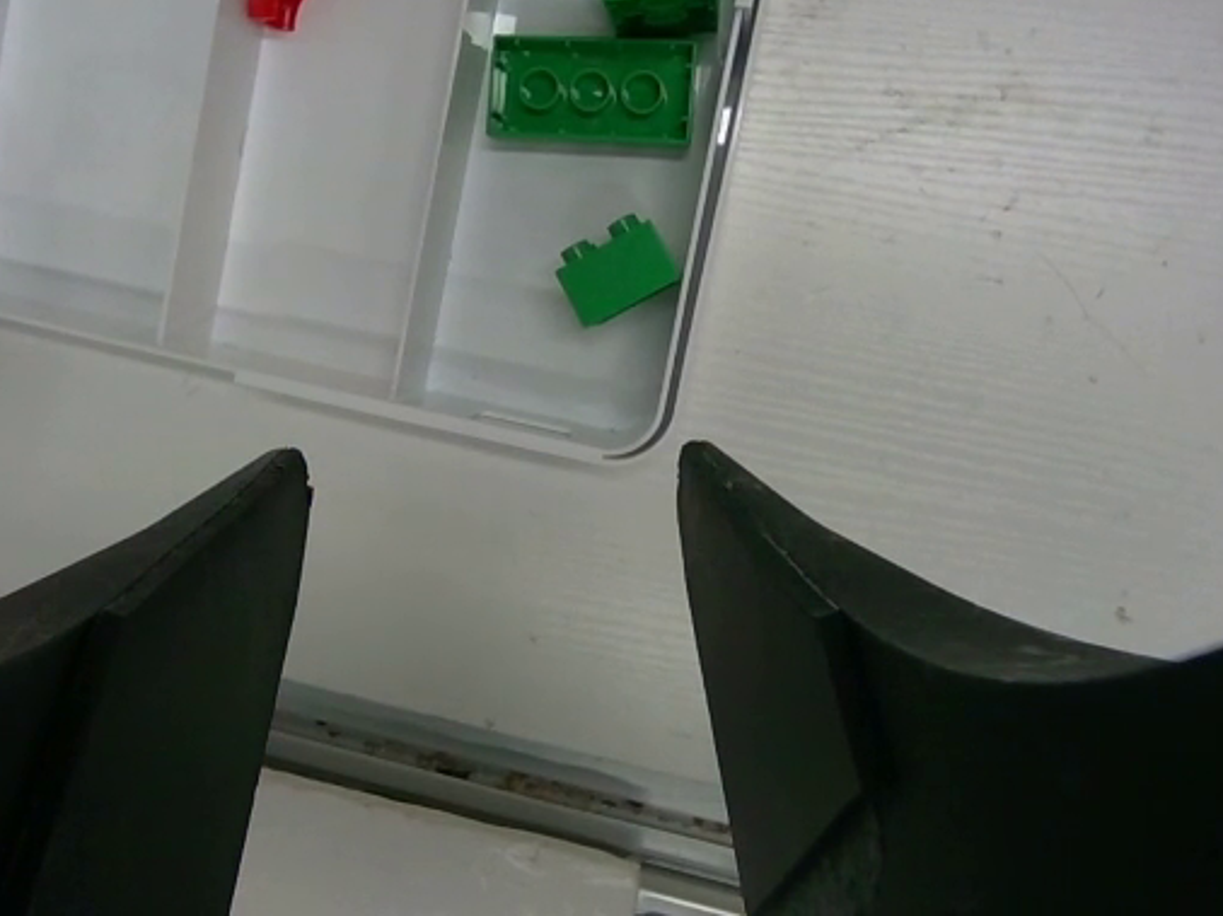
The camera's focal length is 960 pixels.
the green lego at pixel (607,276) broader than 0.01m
yes
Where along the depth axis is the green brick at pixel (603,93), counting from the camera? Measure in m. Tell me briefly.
About 0.297m.
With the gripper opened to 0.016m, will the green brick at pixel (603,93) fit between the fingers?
no
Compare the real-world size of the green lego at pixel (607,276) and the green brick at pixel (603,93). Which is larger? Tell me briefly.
That would be the green brick.
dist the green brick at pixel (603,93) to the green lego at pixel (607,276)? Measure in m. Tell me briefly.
Straight line: 0.062m.
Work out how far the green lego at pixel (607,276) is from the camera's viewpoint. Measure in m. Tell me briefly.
It's roughly 0.277m from the lens.
